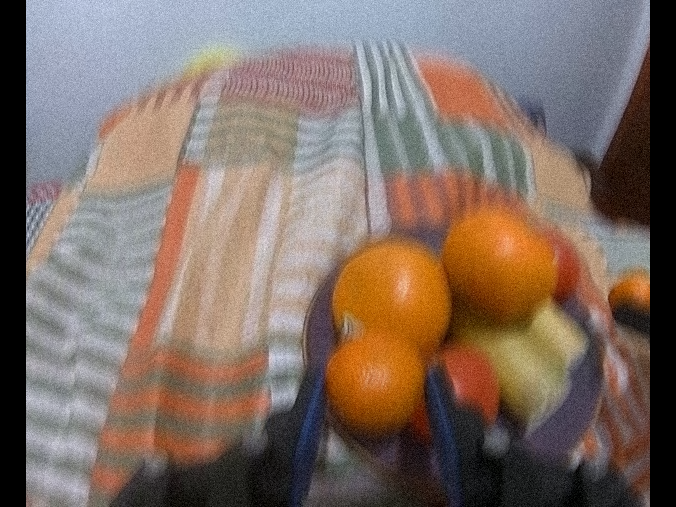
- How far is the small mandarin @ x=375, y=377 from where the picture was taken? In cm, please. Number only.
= 10.0
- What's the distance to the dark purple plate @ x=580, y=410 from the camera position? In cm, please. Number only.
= 14.4
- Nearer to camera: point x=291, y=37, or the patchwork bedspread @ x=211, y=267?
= patchwork bedspread @ x=211, y=267
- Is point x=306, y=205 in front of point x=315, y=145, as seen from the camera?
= yes
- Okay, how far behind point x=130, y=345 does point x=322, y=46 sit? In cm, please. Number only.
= 82.7
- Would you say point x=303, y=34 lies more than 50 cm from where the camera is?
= yes
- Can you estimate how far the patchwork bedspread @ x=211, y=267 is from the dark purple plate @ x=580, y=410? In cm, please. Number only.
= 25.6
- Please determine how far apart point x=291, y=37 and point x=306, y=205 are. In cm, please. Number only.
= 99.6
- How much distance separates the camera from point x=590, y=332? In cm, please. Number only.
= 17.7
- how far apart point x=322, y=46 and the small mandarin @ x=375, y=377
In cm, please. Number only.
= 118.9
